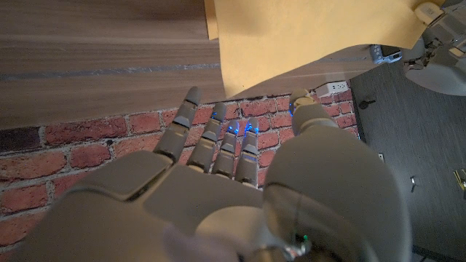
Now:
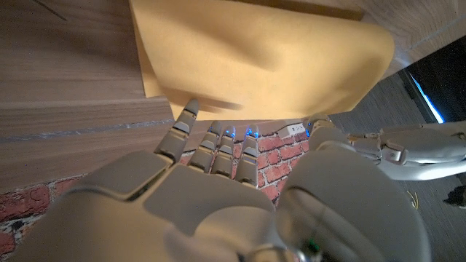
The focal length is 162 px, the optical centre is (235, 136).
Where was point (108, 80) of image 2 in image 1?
[179, 19]
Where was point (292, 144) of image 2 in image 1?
[330, 104]
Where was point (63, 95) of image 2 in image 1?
[148, 33]
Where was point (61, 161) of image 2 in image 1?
[135, 96]
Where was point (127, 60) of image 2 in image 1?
out of view
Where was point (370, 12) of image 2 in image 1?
out of view
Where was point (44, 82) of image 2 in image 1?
[139, 20]
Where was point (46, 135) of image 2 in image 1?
[131, 70]
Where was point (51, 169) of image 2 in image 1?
[127, 103]
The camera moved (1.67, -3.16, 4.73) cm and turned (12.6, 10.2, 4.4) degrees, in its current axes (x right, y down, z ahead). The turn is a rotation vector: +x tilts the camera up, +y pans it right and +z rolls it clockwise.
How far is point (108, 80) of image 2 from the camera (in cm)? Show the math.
Same point in image 1: (179, 19)
Lens distortion: small, but non-square pixels can throw off triangulation
Depth by eye: about 17.9 cm
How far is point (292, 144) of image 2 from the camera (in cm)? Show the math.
Same point in image 1: (330, 104)
Lens distortion: small
With the camera's turn undone = (330, 104) rotated by (-12.6, -10.2, -4.4) degrees = (292, 136)
Parallax in y = 136 - 144 = -8 px, too small to triangulate
Depth by eye: about 93.1 cm
